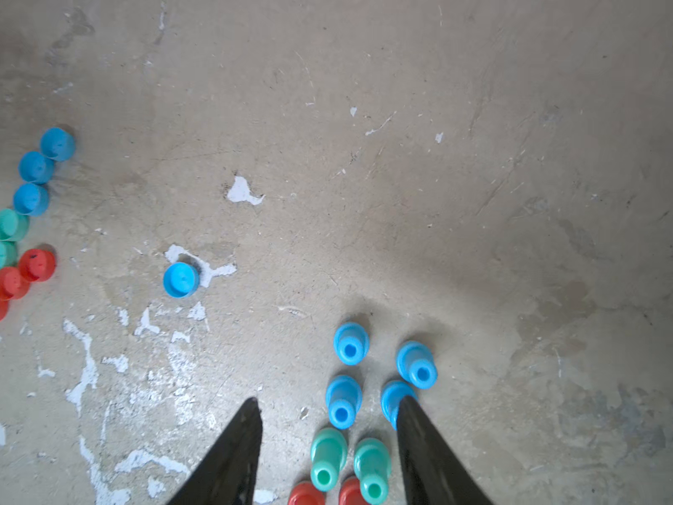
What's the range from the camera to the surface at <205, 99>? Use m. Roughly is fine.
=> Maybe 0.24 meters.
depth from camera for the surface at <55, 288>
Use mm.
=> Roughly 234 millimeters.
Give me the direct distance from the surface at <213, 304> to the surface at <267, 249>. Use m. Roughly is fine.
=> roughly 0.06 meters
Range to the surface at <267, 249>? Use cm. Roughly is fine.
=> 23 centimeters, roughly.
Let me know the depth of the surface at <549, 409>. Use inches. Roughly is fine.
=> 8 inches or so.
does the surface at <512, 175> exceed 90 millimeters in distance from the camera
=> yes
